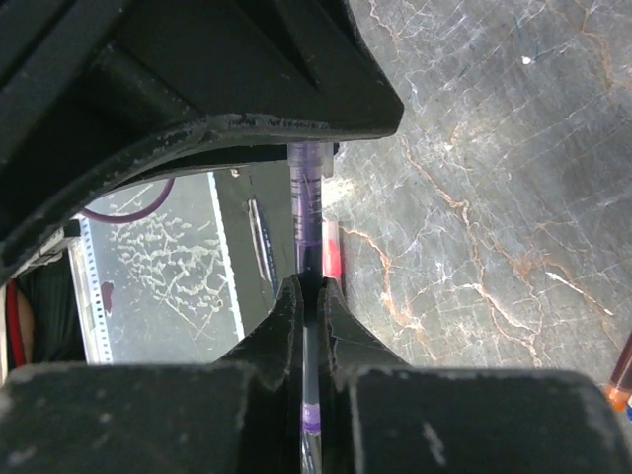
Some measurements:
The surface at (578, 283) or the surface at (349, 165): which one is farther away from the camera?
the surface at (349, 165)
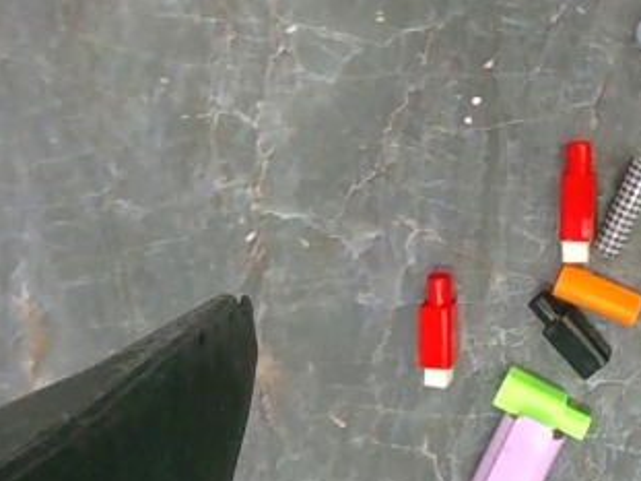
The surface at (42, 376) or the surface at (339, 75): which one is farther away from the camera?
the surface at (42, 376)
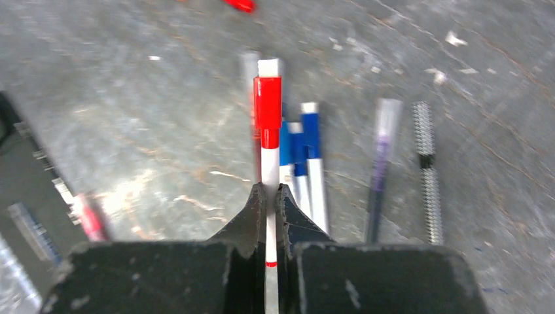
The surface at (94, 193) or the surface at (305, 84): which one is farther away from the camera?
the surface at (94, 193)
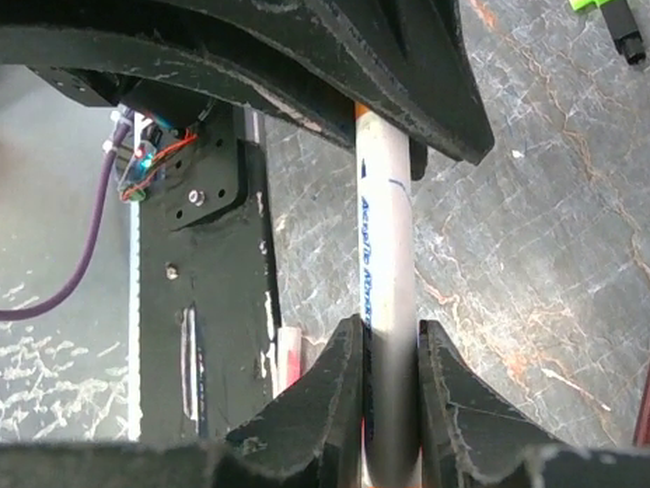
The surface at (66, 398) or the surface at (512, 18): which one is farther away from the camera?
the surface at (66, 398)
